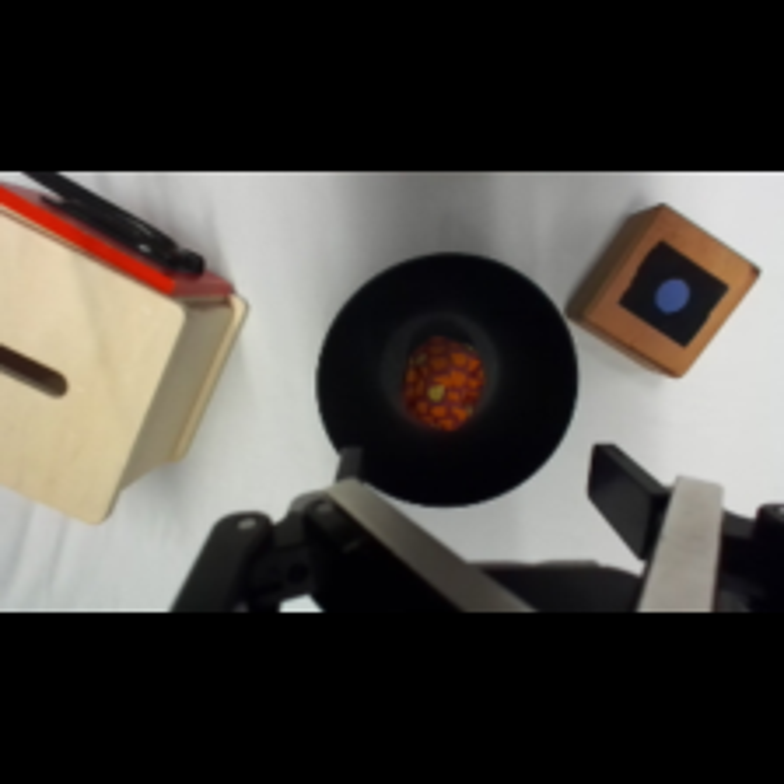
Query: If one arm comes in from the left edge of the photo and another from the right, which arm is farther from the black bowl @ column 523, row 344, left or right?
Result: Left
Query: Mirror this picture across its vertical midline: is the wooden box @ column 666, row 288 now right or left of centre?
Result: Left
Query: If the arm's fingers were set just wide enough for the wooden box @ column 666, row 288, would they be too wide for the black bowl @ column 523, row 344?
Result: No
